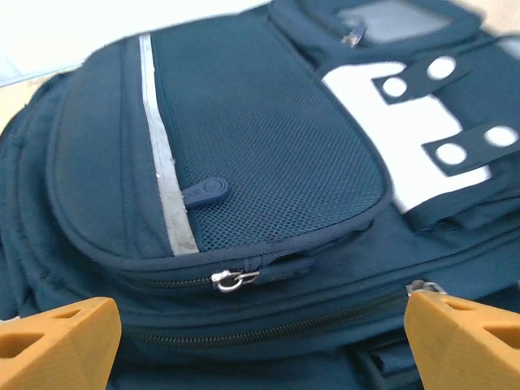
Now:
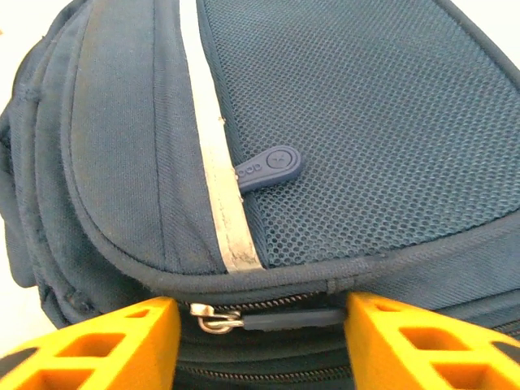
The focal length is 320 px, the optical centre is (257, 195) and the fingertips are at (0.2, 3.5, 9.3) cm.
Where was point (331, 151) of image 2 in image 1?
[249, 181]
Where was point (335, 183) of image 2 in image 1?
[251, 201]
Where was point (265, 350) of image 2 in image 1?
[203, 318]
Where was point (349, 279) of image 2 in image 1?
[257, 258]
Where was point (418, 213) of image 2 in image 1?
[302, 216]
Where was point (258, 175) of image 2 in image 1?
[198, 197]
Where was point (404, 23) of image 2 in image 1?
[299, 101]
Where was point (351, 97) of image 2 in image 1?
[264, 148]
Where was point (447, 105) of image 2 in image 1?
[324, 153]
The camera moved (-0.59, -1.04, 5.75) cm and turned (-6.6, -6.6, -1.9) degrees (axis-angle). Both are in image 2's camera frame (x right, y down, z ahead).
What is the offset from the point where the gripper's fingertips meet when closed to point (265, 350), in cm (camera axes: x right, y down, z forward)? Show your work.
In image 1: (203, 318)
Lens distortion: small
Corrected for the turn = (203, 318) rotated by (6.6, 6.6, 1.9) degrees = (238, 275)
Disparity in y = 275 - 350 = -75 px
Pixels from centre = 275 - 195 = 80 px
Depth = (focal length * move down - pixels from centre * move ahead) / disparity = (320 * (-1.04) - 80 * 5.75) / (-75) = (-332.8 - 460) / (-75) = -792.8 / (-75) = 10.6 cm
Right of the camera = (x - centre x) * depth / focal length = (265 - 257) * 10.6 / 320 = 0.3 cm
Down from the camera = (y - centre y) * depth / focal length = (350 - 195) * 10.6 / 320 = 5.1 cm
Offset = (right, down, depth) - fingertips = (0.3, 5.1, 10.6) - (0.2, 3.5, 9.3) = (0.1, 1.6, 1.3) cm
Between the fingers? no
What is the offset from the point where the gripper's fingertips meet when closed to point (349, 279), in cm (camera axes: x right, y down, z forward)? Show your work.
In image 1: (257, 258)
Lens distortion: small
Corrected for the turn = (257, 258) rotated by (6.6, 6.6, 1.9) degrees = (292, 221)
Disparity in y = 221 - 279 = -58 px
Pixels from centre = 221 - 195 = 26 px
Depth = (focal length * move down - pixels from centre * move ahead) / disparity = (320 * (-1.04) - 26 * 5.75) / (-58) = (-332.8 - 149.5) / (-58) = -482.3 / (-58) = 8.3 cm
Right of the camera = (x - centre x) * depth / focal length = (349 - 257) * 8.3 / 320 = 2.4 cm
Down from the camera = (y - centre y) * depth / focal length = (279 - 195) * 8.3 / 320 = 2.2 cm
Offset = (right, down, depth) - fingertips = (2.4, 2.2, 8.3) - (0.2, 3.5, 9.3) = (2.2, -1.3, -1.0) cm
Between the fingers? maybe
